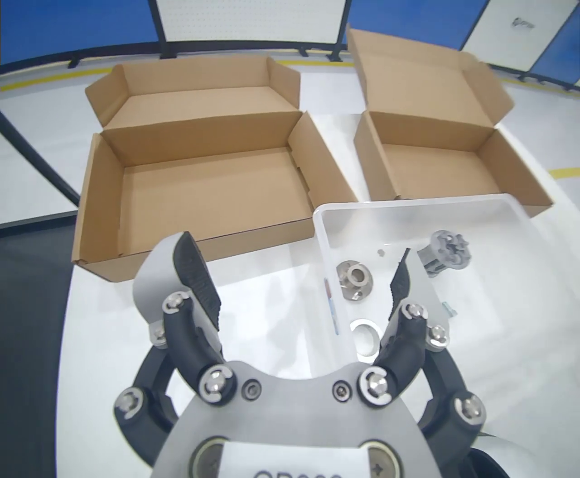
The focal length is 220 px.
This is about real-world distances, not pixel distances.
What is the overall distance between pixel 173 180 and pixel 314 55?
2.051 metres

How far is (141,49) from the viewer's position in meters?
1.582

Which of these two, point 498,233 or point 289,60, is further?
point 289,60

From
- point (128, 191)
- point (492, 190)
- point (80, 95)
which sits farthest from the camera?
point (80, 95)

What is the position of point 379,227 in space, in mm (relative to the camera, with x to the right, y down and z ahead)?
(129, -18, 304)

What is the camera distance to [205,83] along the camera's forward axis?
0.459 metres

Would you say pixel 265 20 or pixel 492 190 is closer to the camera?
pixel 492 190

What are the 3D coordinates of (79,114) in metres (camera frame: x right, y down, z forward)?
(-1.452, -0.868, 1.393)

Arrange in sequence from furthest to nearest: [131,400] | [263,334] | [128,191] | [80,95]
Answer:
[80,95]
[128,191]
[263,334]
[131,400]

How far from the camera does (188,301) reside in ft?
0.275

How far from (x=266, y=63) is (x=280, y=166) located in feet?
0.894

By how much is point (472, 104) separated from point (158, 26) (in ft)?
6.872

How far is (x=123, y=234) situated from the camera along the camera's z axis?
0.994 ft

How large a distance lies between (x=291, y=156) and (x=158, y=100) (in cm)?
29.9

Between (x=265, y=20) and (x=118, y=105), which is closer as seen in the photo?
(x=118, y=105)

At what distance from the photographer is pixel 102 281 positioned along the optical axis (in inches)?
11.07

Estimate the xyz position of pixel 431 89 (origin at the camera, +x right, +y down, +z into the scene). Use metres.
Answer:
(0.308, -0.323, 0.442)

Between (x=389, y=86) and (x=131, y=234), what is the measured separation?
543mm

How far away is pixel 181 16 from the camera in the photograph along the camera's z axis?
1.411 metres

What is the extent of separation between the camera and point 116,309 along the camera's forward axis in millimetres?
269

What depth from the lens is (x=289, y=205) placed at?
0.362 metres

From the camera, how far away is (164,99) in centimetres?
43.2

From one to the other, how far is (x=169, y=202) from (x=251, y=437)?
0.356 metres
